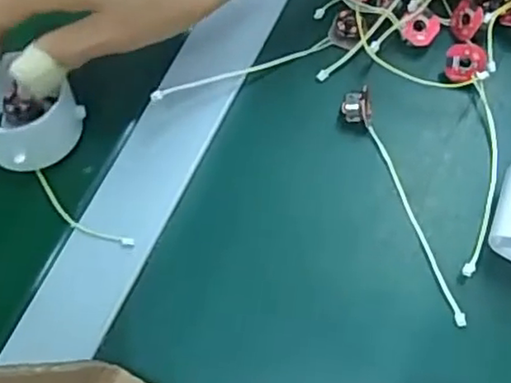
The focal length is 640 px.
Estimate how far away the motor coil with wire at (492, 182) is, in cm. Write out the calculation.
Edges: (486, 63), (477, 265)
Physical size ≈ 9.8 cm
Apparent size = √((486 - 477)² + (265 - 63)²) = 202 px
Depth = focal length · physical size / apparent size = 640 · 9.8 / 202 = 31.0 cm
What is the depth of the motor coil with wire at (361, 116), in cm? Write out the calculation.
Edges: (354, 91), (456, 325)
Physical size ≈ 12.1 cm
Apparent size = √((456 - 354)² + (325 - 91)²) = 255 px
Depth = focal length · physical size / apparent size = 640 · 12.1 / 255 = 30.4 cm
